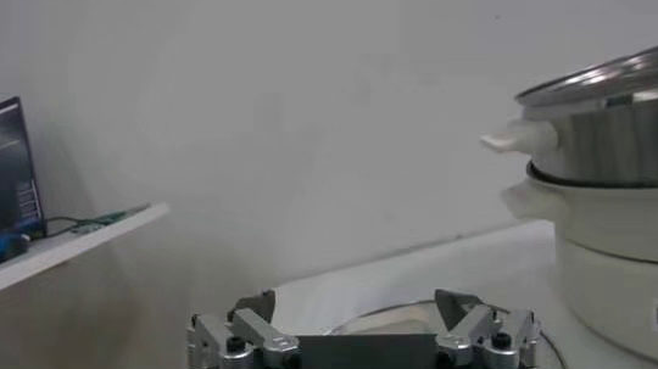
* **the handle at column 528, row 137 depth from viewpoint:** 0.319 m
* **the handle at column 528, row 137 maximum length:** 0.067 m
